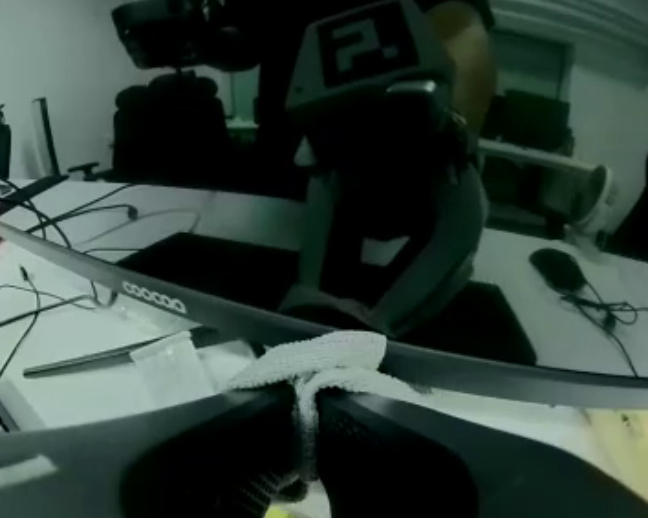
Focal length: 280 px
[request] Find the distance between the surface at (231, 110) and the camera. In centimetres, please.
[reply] Approximately 262 cm.
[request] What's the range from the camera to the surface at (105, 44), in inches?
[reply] Looks like 84 in.
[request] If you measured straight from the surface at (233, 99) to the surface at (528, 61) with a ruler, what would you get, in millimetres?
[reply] approx 2831 mm
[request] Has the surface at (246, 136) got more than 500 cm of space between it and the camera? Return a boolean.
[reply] false
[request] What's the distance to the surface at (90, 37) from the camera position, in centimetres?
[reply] 192 cm from the camera.
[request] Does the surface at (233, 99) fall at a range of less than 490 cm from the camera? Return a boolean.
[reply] true
